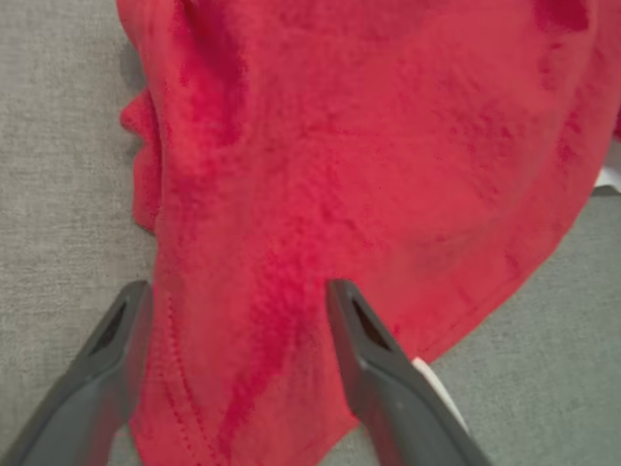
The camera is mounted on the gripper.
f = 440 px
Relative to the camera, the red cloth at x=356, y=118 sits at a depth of 14.3cm.
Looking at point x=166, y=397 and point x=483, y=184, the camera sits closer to point x=166, y=397.
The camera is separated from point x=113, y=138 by 14.0cm.
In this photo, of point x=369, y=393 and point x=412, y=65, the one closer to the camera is point x=369, y=393.
